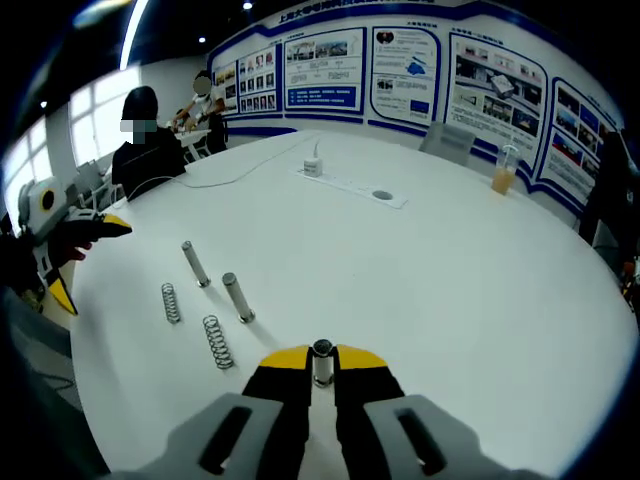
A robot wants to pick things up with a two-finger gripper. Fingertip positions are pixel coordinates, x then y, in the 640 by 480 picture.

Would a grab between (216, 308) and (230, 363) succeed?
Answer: No

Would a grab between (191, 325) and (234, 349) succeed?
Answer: No

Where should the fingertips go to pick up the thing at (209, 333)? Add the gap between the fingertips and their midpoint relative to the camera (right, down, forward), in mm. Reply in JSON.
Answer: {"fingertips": [[207, 316], [225, 356]], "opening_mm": 50, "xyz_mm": [-101, 83, 165]}

